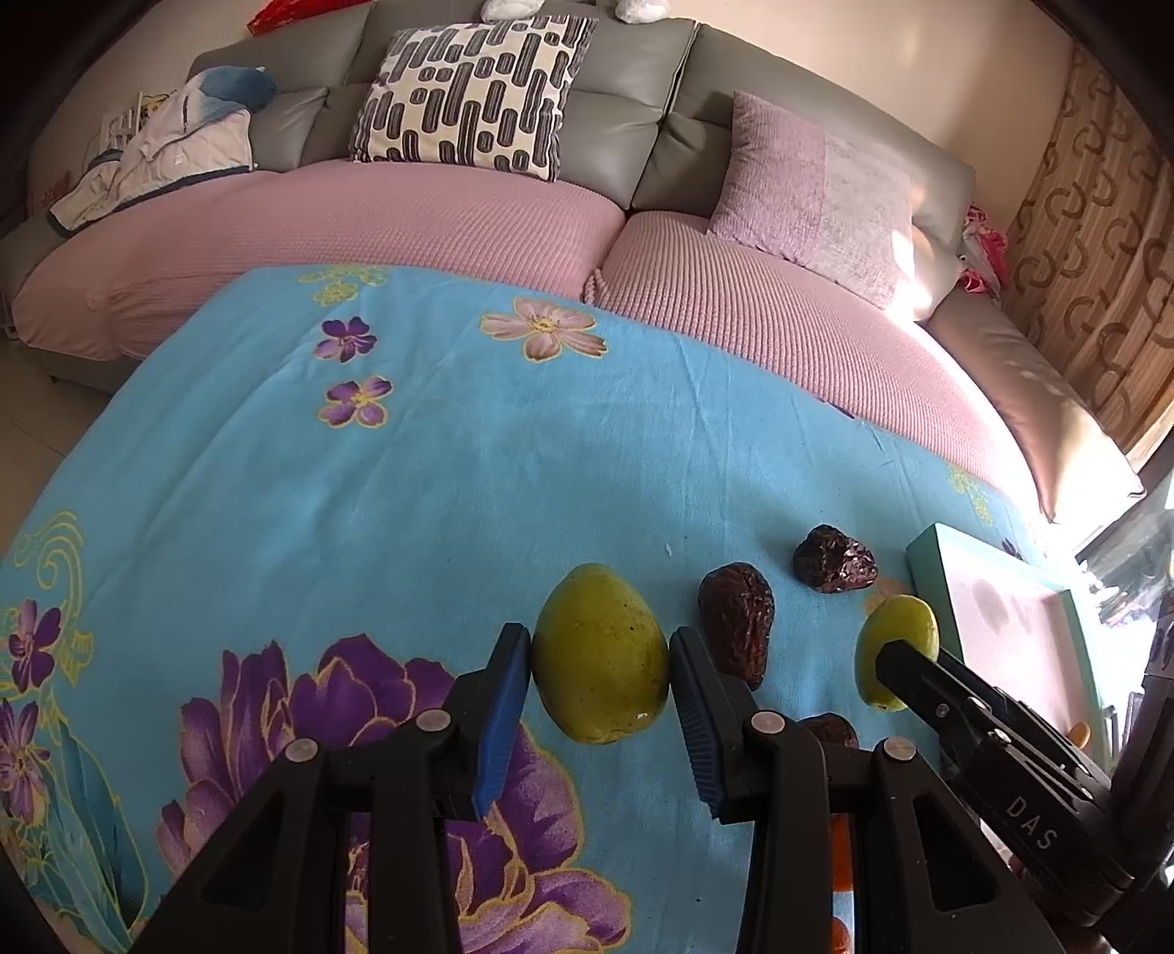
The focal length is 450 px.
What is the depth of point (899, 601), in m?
0.16
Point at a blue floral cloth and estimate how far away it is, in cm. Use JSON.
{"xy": [360, 468], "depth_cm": 19.2}
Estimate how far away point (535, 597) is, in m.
0.18
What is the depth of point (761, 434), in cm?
28.4
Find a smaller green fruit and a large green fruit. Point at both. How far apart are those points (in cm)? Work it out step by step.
Smaller green fruit: at (902, 617), depth: about 15.1 cm
Large green fruit: at (601, 654), depth: about 10.5 cm
Offset across the image: about 12.5 cm
Depth offset = 15.1 - 10.5 = 4.6 cm
Total distance = sqrt(offset across the image^2 + depth offset^2) = sqrt(12.5^2 + 4.6^2) = 13.3 cm
